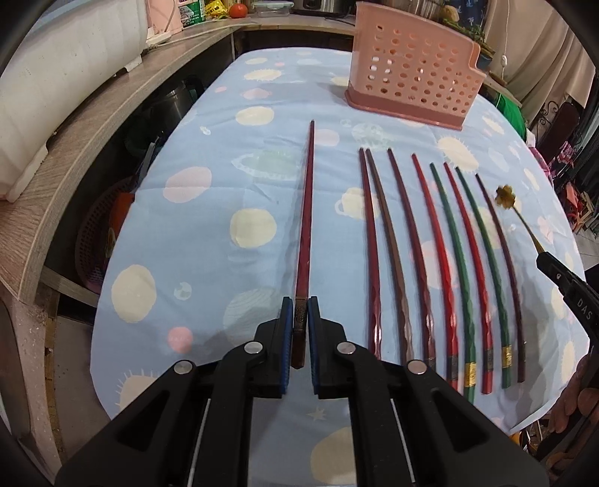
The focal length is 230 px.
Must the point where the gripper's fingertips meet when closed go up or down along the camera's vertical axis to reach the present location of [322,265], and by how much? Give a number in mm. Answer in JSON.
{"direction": "up", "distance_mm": 19}

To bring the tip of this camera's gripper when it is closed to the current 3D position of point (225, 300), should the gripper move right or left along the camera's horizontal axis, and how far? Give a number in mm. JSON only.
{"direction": "left", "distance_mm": 50}

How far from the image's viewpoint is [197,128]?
0.229 meters

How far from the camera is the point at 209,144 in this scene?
0.214 meters

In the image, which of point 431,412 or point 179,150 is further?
point 179,150

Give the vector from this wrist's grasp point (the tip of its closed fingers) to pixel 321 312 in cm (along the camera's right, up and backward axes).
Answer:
(1.4, -1.0, -1.4)

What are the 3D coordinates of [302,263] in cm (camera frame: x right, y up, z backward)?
(0.2, -1.3, -14.9)

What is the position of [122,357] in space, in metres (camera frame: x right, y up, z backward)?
(-0.133, -0.086, -0.118)

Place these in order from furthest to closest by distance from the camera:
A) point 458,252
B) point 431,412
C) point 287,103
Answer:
point 287,103, point 458,252, point 431,412

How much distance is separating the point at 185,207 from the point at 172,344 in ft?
0.366

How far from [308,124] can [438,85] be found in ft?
0.597

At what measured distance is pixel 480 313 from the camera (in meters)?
0.142

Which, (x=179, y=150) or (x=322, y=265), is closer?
(x=322, y=265)

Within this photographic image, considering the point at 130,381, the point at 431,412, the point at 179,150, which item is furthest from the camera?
the point at 179,150

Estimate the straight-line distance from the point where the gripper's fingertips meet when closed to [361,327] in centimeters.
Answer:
4.6

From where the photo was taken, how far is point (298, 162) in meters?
0.203

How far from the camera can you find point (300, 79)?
0.964ft

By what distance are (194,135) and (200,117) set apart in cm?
3.9

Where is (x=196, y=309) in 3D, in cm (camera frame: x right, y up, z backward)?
(-7.0, -4.5, -14.1)

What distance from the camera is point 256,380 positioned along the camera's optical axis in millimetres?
61

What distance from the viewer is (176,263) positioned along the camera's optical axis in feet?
0.509

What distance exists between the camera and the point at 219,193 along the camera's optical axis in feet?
0.605

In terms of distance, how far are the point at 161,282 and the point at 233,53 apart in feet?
2.412

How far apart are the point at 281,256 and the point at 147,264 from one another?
0.108 metres

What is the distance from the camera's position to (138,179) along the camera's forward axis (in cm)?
42.6

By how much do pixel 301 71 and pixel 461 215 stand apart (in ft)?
1.088

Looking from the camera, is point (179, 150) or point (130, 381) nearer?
point (130, 381)
